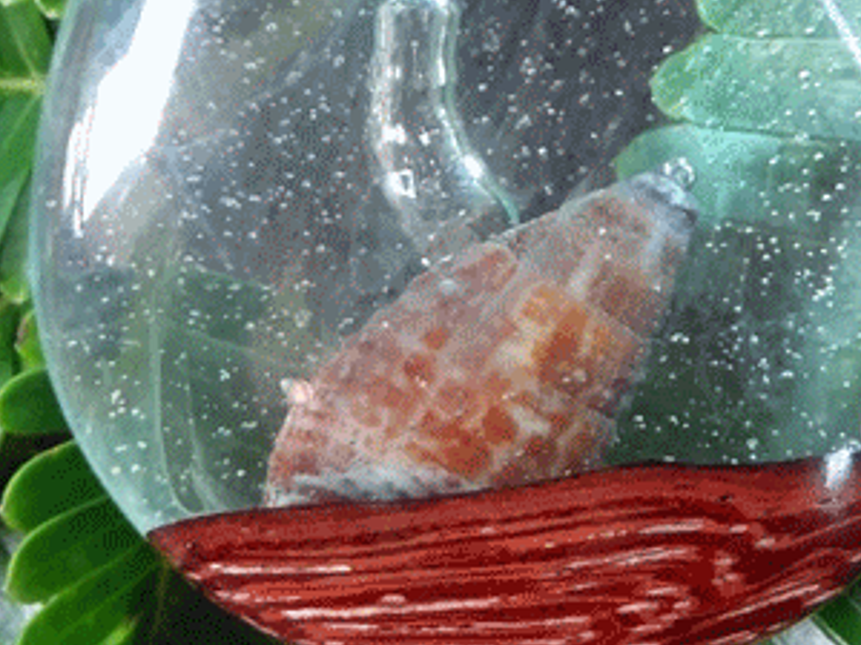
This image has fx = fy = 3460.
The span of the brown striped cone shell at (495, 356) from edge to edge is 0.8 centimeters.
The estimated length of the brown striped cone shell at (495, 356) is 1.6 centimeters.
